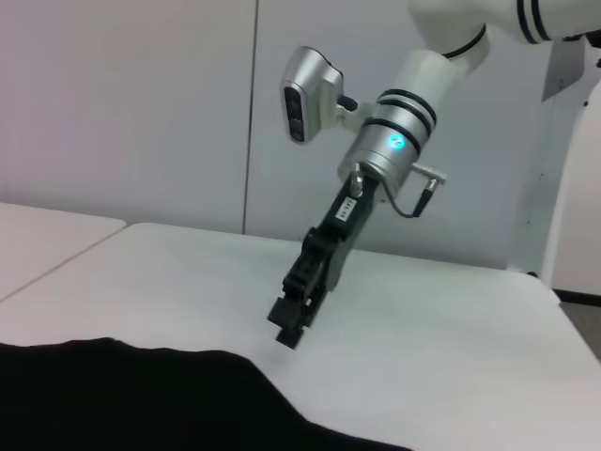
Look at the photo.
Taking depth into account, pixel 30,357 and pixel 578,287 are 2303 mm apart.
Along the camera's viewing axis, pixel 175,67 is 818 mm out.
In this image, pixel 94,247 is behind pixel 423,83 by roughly 231 mm.
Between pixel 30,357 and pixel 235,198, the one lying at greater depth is pixel 235,198.
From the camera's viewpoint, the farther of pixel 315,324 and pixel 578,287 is pixel 578,287.
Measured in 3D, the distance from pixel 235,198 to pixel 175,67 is 206 mm.
